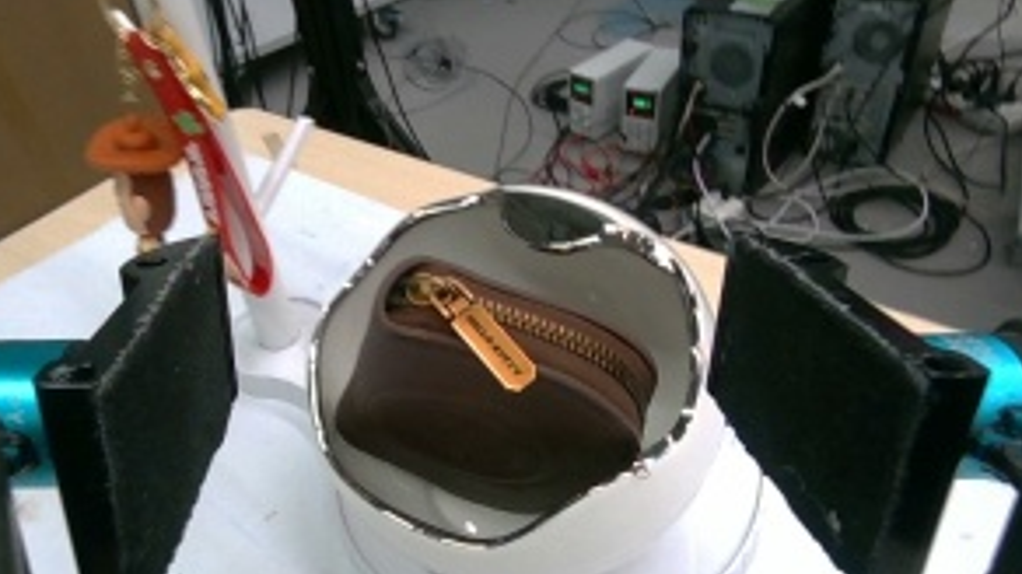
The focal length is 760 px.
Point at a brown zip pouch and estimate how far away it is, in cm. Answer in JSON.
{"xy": [498, 390], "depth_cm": 19.5}
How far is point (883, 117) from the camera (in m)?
1.388
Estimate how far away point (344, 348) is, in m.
0.266
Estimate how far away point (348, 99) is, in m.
1.346
